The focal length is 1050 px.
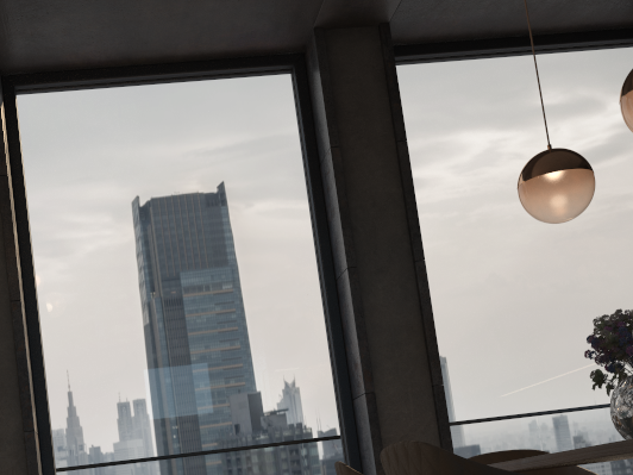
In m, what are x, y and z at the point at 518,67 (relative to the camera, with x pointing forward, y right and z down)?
(5.83, 1.04, -0.87)

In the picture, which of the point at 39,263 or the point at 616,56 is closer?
the point at 39,263

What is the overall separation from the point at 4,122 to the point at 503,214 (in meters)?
2.55

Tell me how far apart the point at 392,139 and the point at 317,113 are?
405 mm

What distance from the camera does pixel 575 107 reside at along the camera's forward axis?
19.1 ft

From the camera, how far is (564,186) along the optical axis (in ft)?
11.2

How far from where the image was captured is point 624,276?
18.4 ft

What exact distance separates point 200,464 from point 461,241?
176 centimetres

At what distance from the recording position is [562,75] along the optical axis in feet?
19.3

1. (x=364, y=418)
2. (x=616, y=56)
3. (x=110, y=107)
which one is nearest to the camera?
(x=364, y=418)

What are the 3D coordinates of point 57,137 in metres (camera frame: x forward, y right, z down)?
(5.26, -1.29, -0.50)

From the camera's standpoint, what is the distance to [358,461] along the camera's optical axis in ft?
16.6

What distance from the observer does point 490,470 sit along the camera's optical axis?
90.0 inches

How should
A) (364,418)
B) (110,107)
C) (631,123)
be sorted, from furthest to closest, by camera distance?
(110,107) → (364,418) → (631,123)

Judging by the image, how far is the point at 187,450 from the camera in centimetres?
495

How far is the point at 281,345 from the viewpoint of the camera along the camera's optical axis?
5.18 m

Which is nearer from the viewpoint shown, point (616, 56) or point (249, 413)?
point (249, 413)

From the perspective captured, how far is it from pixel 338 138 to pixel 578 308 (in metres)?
1.53

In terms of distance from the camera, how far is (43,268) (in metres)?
5.06

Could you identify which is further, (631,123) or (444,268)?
(444,268)

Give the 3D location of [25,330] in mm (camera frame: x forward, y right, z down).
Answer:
(4765, -1344, 420)

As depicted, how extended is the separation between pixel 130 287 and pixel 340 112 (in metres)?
1.33

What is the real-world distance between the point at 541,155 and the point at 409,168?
5.78ft
